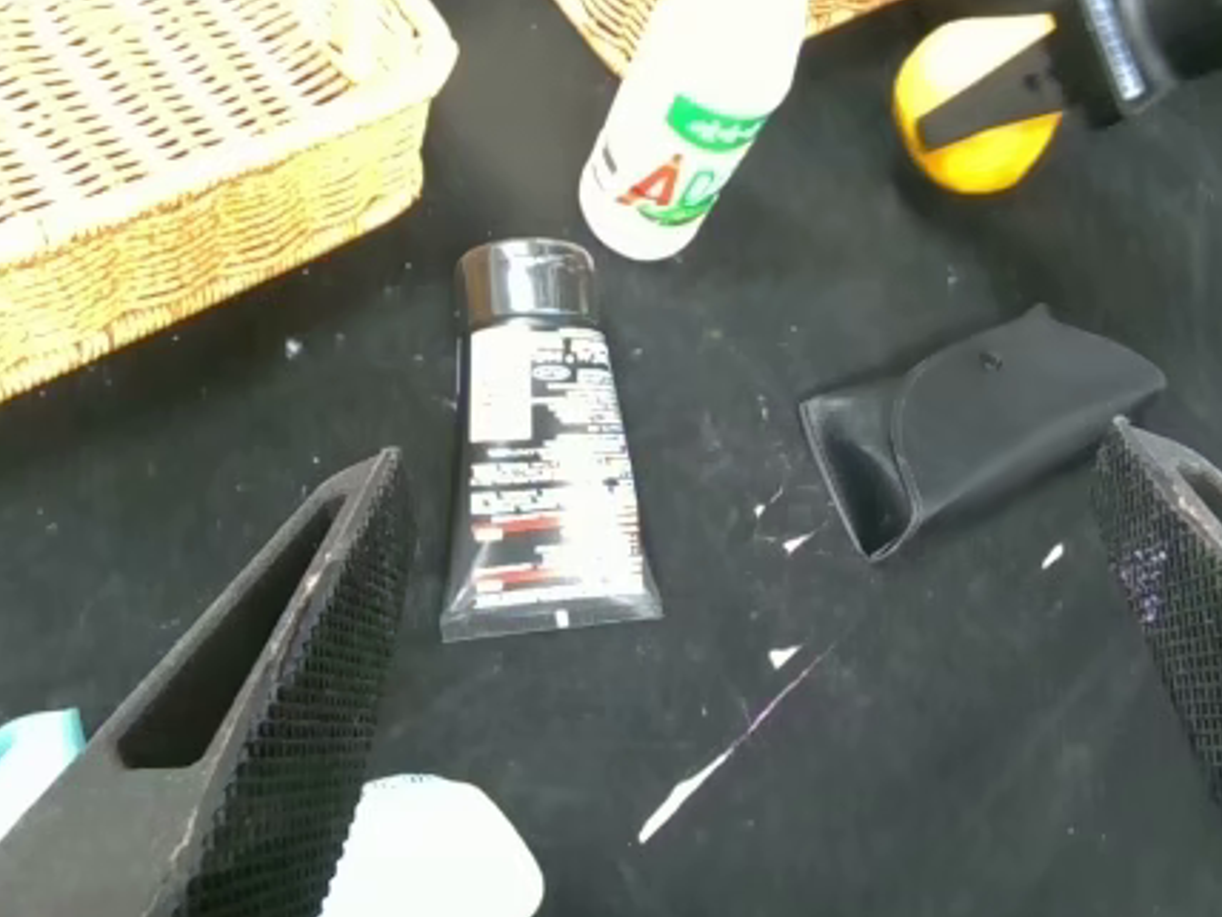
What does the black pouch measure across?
6.4 cm
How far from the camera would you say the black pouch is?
37.2 cm
